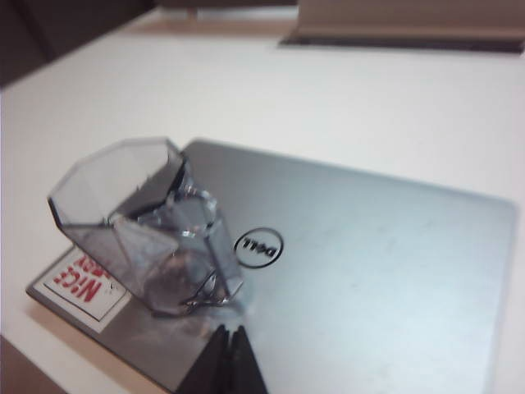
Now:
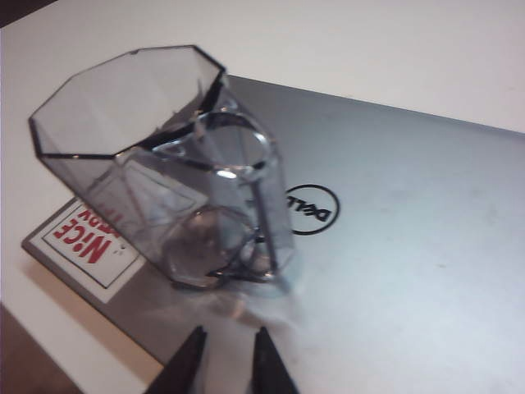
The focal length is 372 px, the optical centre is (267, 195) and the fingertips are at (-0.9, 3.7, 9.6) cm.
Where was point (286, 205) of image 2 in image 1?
[242, 246]
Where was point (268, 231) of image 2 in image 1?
[219, 269]
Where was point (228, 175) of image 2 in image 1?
[188, 234]
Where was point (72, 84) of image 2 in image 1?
[79, 173]
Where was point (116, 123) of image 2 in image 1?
[108, 194]
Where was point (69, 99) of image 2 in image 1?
[76, 182]
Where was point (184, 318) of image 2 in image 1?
[162, 339]
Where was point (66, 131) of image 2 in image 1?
[74, 205]
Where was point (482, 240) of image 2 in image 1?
[383, 265]
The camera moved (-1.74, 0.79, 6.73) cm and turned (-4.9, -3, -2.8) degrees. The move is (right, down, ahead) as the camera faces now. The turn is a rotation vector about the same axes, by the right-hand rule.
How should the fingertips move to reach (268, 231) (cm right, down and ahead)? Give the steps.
Same point in image 1: (219, 269)
Lens distortion: small
Without the rotation = (219, 269) rotated by (4.9, 3, 2.8) degrees = (236, 234)
Shift in x = 236 - 268 = -32 px
Pixels from centre = 236 - 267 = -31 px
Depth = (focal length * move right - pixels from centre * move ahead) / shift = (372 * (-1.74) - (-31) * 6.73) / (-32) = (-647.28 - (-208.63)) / (-32) = -438.65 / (-32) = 13.7 cm
Right of the camera = (x - centre x) * depth / focal length = (268 - 267) * 13.7 / 372 = 0.0 cm
Down from the camera = (y - centre y) * depth / focal length = (231 - 195) * 13.7 / 372 = 1.3 cm
Offset = (right, down, depth) - fingertips = (0.0, 1.3, 13.7) - (-0.9, 3.7, 9.6) = (0.9, -2.4, 4.1) cm
Between the fingers? no
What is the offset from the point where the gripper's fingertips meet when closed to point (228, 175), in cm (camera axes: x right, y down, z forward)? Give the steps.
Same point in image 1: (188, 234)
Lens distortion: small
Without the rotation = (188, 234) rotated by (4.9, 3, 2.8) degrees = (207, 198)
Shift in y = 198 - 175 = 23 px
Pixels from centre = 198 - 195 = 3 px
Depth = (focal length * move down - pixels from centre * move ahead) / shift = (372 * 0.79 - 3 * 6.73) / 23 = (293.88 - 20.19) / 23 = 273.69 / 23 = 11.9 cm
Right of the camera = (x - centre x) * depth / focal length = (228 - 267) * 11.9 / 372 = -1.2 cm
Down from the camera = (y - centre y) * depth / focal length = (175 - 195) * 11.9 / 372 = -0.6 cm
Offset = (right, down, depth) - fingertips = (-1.2, -0.6, 11.9) - (-0.9, 3.7, 9.6) = (-0.3, -4.3, 2.3) cm
Between the fingers? no
